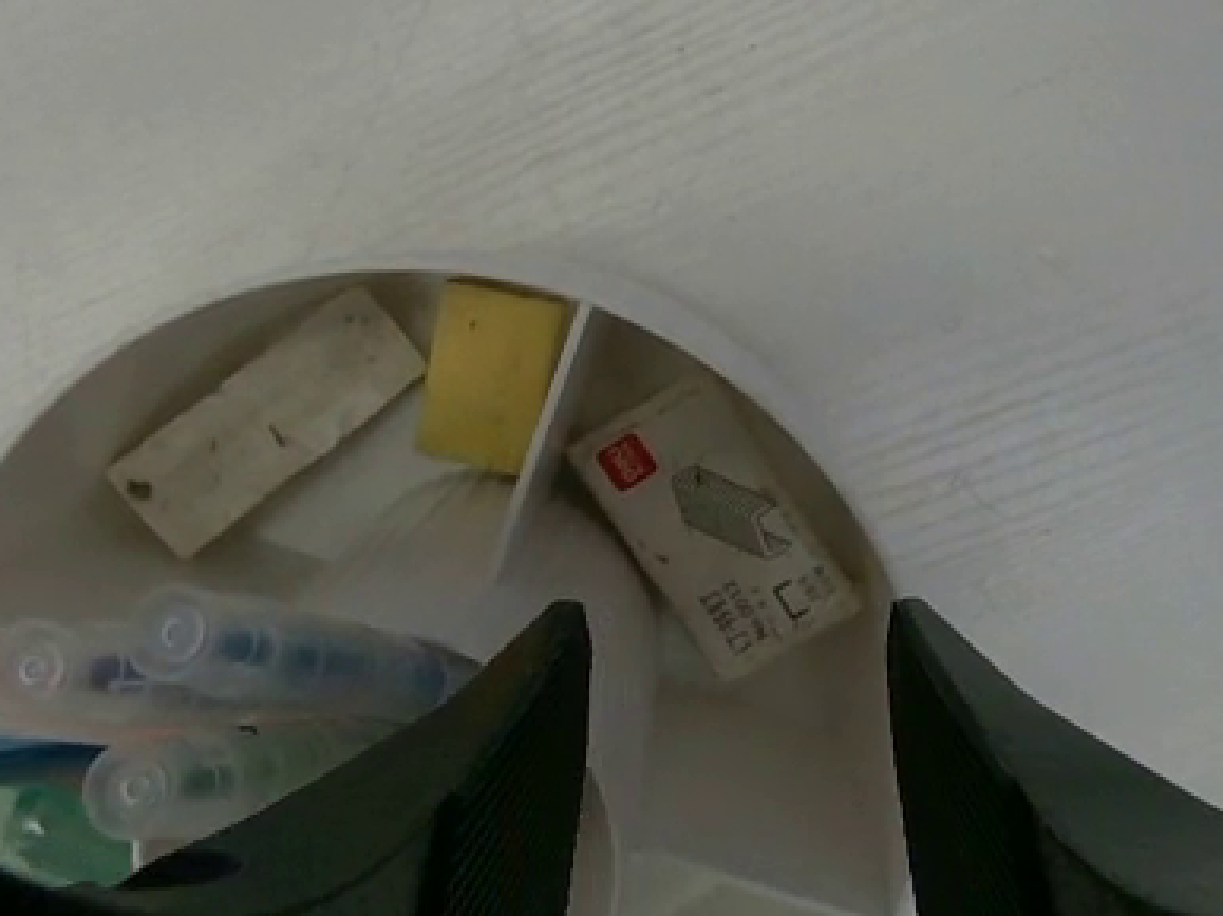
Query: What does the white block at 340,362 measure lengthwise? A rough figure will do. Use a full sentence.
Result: Based on the photo, the length of the white block at 340,362 is estimated at 2 in.
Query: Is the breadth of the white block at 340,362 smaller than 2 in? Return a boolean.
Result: true
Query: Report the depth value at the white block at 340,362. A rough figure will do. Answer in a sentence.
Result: The distance between the camera and the white block at 340,362 comes out to 9 in.
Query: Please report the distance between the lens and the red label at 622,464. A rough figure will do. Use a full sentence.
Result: Looking through the camera, the red label at 622,464 is about 9 in away.
